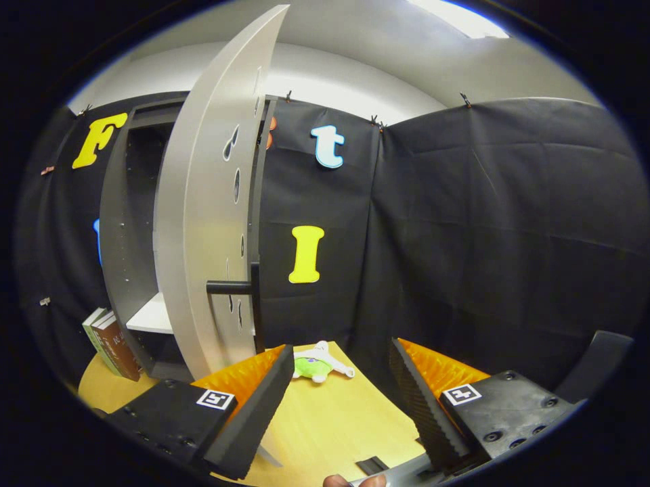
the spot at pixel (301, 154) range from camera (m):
0.93
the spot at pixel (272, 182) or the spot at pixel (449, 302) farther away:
spot at pixel (272, 182)
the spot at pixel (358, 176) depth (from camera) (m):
1.04
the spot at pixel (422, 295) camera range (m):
0.80
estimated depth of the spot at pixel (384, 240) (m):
1.03
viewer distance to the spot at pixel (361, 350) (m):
1.09
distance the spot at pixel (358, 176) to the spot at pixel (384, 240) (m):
0.38
